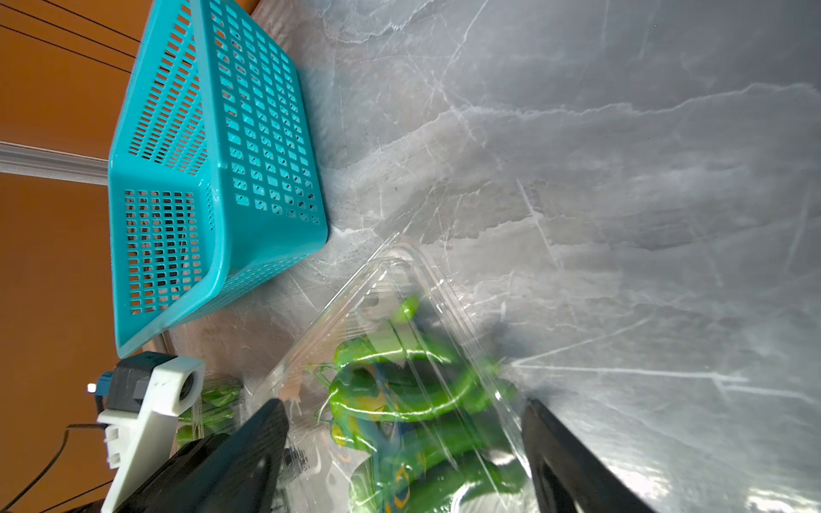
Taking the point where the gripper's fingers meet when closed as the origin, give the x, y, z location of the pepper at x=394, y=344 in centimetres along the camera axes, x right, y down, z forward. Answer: (-0.6, 1.1, 10.7)
